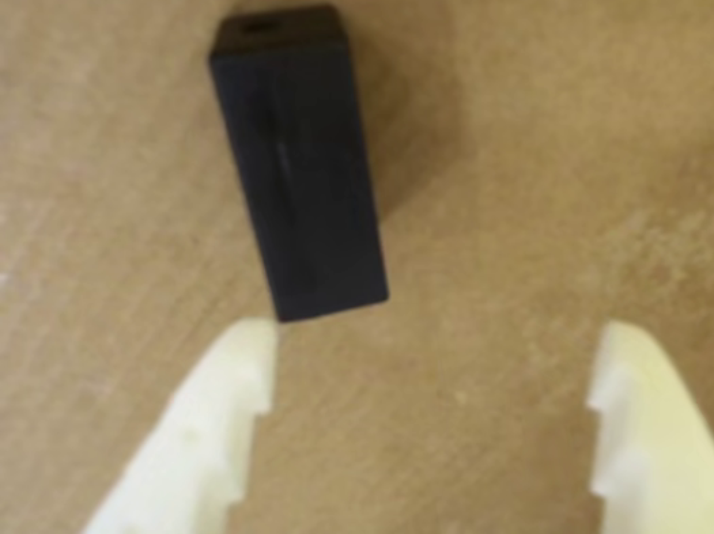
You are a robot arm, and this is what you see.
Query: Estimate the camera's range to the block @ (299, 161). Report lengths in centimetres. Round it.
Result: Around 15 centimetres.
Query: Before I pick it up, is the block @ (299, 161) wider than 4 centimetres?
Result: Nope.
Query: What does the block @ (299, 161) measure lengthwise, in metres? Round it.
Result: Around 0.04 metres long.
